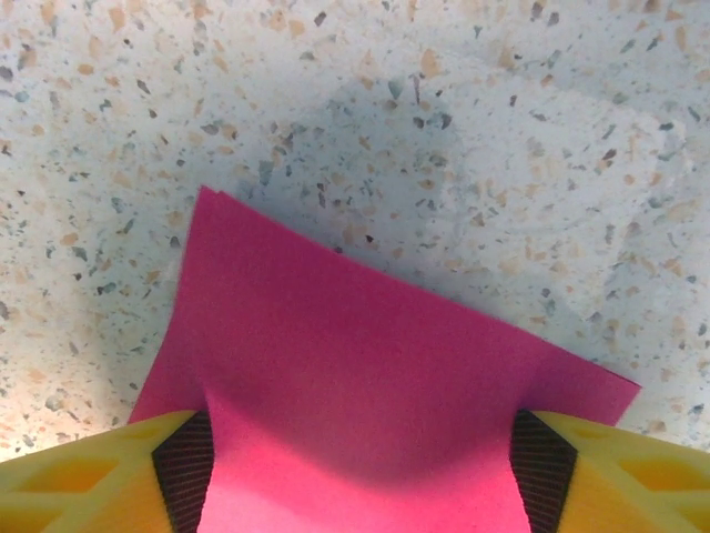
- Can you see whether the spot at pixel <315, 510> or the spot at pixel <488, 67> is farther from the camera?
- the spot at pixel <315, 510>
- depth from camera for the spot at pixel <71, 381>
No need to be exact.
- 9 centimeters
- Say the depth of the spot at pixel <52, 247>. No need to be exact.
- 8 centimeters
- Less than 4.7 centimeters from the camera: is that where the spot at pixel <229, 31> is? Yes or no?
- no
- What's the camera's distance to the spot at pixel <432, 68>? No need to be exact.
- 7 centimeters
